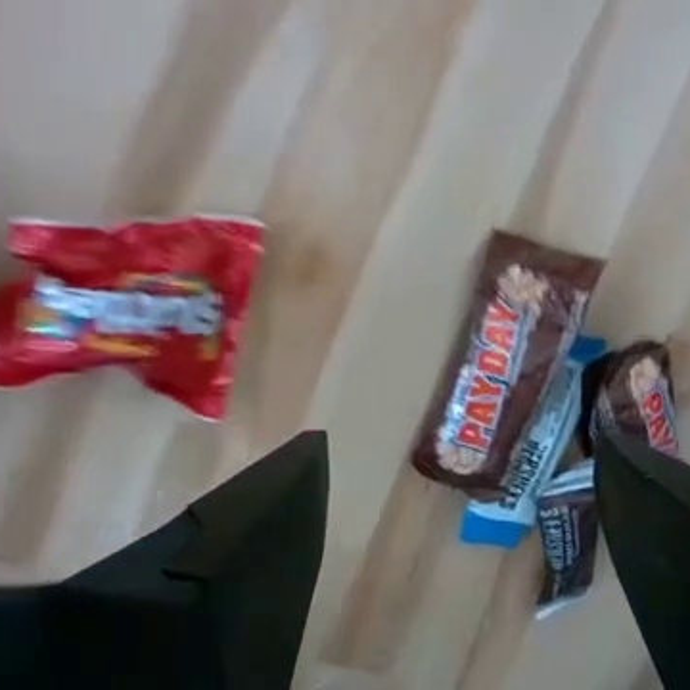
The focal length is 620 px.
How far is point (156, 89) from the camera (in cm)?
19.7
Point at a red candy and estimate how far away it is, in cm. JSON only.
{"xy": [131, 298], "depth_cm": 18.9}
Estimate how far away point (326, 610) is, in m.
0.26
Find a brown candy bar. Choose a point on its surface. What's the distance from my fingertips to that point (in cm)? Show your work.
Where the fingertips would meet: pixel (465, 459), depth: about 11.0 cm
Brown candy bar: pixel (537, 280), depth: about 23.2 cm
Forward = object depth - fingertip depth = 23.2 - 11.0 = 12.2 cm
Right of the fingertips: about 3.8 cm
Down from the fingertips: about -4.5 cm
Distance = sqrt(forward^2 + right^2 + down^2) = sqrt(12.2^2 + 3.8^2 + (-4.5)^2) = 13.5 cm
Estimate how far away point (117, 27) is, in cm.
19.0
